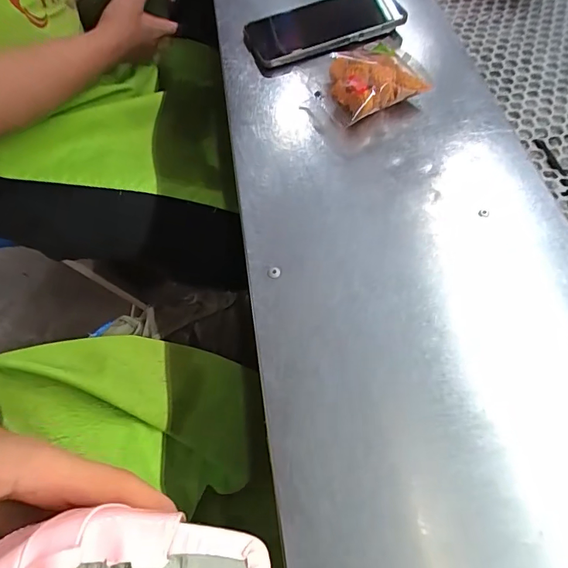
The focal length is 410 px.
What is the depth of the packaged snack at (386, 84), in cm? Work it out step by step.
Edges: (342, 123), (430, 83)
Real span ≈ 8.9 cm
Span in pixels = √((430 - 342)² + (123 - 83)²) = 97 px
Depth = focal length · real span / span in pixels = 410 · 8.9 / 97 = 37.6 cm
